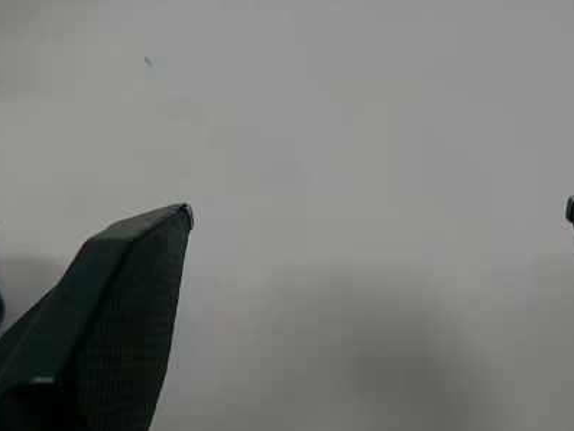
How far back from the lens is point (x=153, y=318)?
85 mm
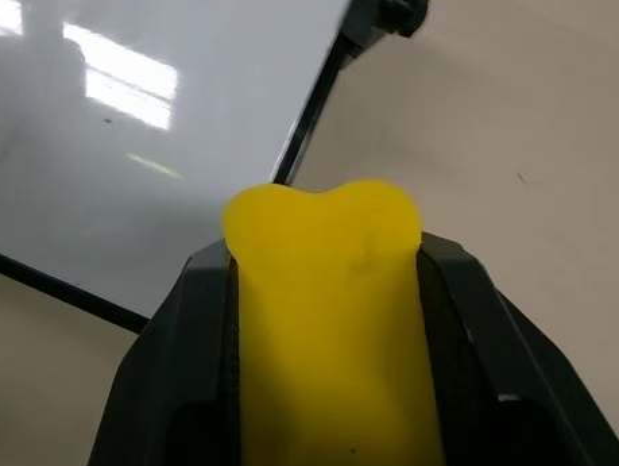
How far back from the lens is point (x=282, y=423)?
76 mm
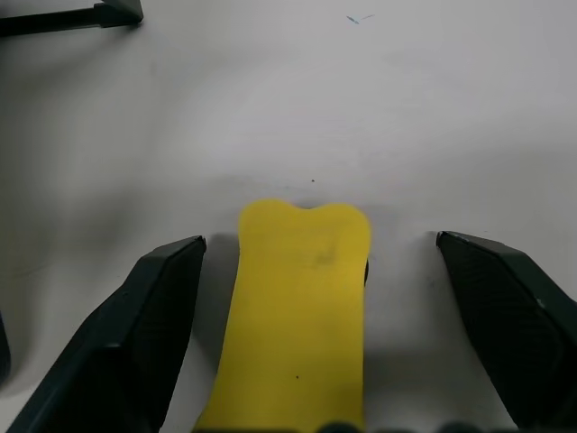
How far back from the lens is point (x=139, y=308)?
63 mm
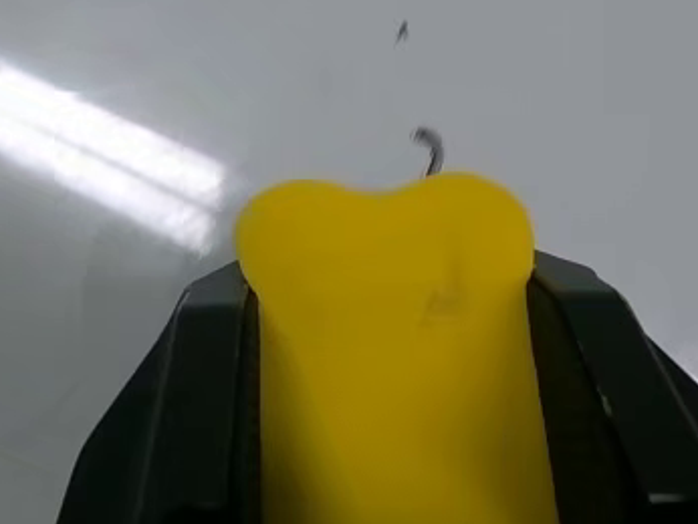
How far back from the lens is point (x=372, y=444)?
85 mm
